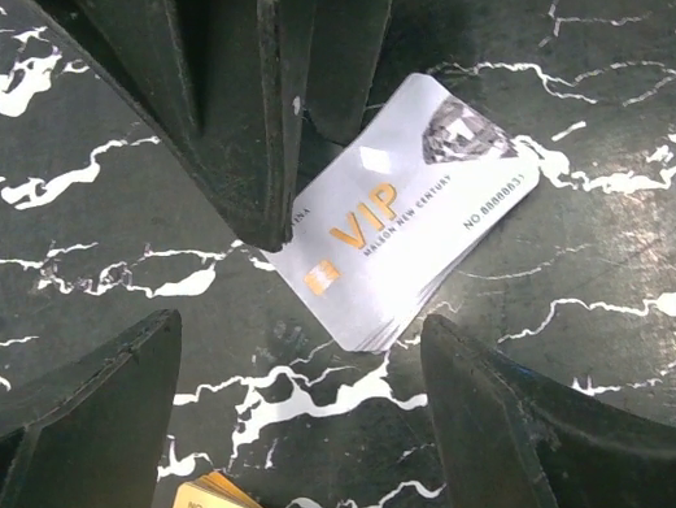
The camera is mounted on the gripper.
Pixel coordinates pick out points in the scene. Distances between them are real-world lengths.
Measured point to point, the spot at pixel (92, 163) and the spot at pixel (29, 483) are 0.196 m apart.
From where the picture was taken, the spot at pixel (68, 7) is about 0.121 m away.
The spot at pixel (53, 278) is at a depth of 0.235 m.
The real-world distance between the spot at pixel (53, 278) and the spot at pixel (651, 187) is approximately 0.231 m.
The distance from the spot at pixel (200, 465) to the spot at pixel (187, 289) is 0.068 m.
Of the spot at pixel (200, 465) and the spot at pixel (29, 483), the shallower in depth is the spot at pixel (29, 483).
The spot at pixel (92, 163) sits 0.237 m from the camera.
